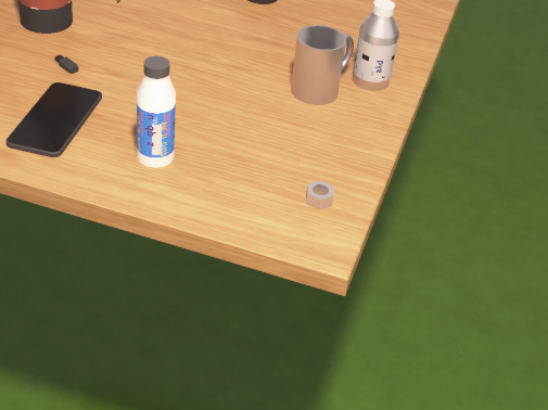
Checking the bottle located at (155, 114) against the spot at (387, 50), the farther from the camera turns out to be the spot at (387, 50).
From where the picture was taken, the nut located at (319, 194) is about 3.8 ft away.
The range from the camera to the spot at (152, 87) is 3.6 ft.
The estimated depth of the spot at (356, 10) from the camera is 5.0 ft.
